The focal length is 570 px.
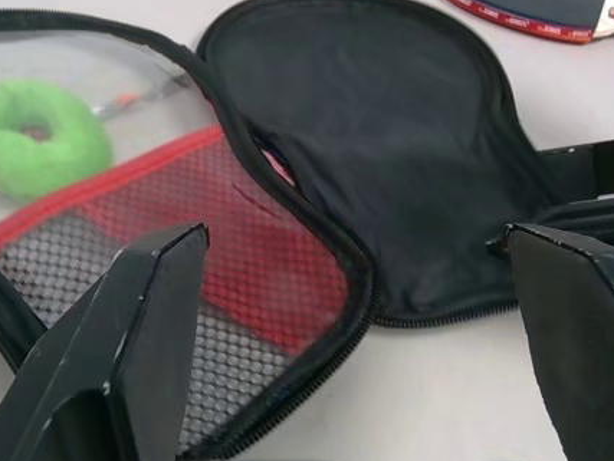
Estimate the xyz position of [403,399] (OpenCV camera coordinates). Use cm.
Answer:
(3.4, 6.0, 20.6)

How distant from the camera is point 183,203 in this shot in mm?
244

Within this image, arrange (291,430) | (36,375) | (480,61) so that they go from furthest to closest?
(480,61)
(291,430)
(36,375)

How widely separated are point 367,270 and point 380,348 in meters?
0.03

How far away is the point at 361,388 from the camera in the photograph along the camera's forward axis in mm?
207

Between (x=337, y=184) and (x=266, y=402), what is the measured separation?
12.0 centimetres

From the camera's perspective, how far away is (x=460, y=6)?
47.0cm

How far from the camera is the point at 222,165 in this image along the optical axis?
26.3cm

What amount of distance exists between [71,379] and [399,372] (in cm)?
16.6

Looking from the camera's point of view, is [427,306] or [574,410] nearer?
[574,410]

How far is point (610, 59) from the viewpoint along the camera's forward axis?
17.30 inches

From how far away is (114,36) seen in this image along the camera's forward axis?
35.4cm

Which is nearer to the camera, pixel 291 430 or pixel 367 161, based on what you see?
pixel 291 430

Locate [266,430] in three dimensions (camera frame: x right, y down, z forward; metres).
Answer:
(-0.013, 0.063, 0.183)

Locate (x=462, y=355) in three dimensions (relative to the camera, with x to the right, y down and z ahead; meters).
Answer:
(0.060, 0.048, 0.222)

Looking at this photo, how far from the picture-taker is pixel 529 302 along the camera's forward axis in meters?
0.10

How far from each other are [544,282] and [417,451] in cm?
12.0

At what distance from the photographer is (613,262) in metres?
0.08

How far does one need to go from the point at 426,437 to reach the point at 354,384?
0.03 m

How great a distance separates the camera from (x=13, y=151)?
0.24 meters

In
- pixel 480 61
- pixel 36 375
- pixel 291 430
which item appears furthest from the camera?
pixel 480 61

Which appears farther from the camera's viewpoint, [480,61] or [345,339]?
[480,61]

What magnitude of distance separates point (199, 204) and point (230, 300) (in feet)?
0.17
